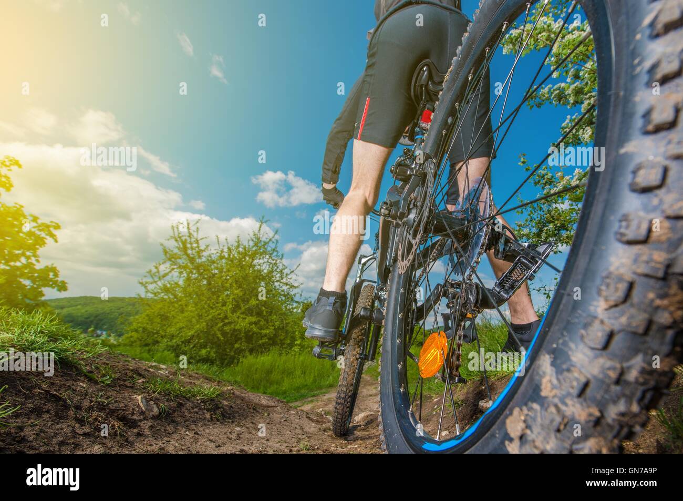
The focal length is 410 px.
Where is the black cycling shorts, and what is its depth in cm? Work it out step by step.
Position in the image: (399, 74)
Opposite edges: (396, 12), (451, 163)
Size in pixels = √((451 − 396)² + (163 − 12)²) = 161 px
Physical size ≈ 40.7 cm
Depth = focal length × physical size / size in pixels = 410 × 40.7 / 161 = 103.6 cm
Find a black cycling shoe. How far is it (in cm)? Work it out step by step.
Position in the image: (325, 318)
Opposite edges: (313, 338), (344, 294)
Size in pixels = √((344 − 313)² + (338 − 294)²) = 54 px
Physical size ≈ 13.7 cm
Depth = focal length × physical size / size in pixels = 410 × 13.7 / 54 = 104.0 cm
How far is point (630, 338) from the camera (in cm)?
40.7
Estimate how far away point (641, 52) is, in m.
0.43
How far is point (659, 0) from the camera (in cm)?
42.4
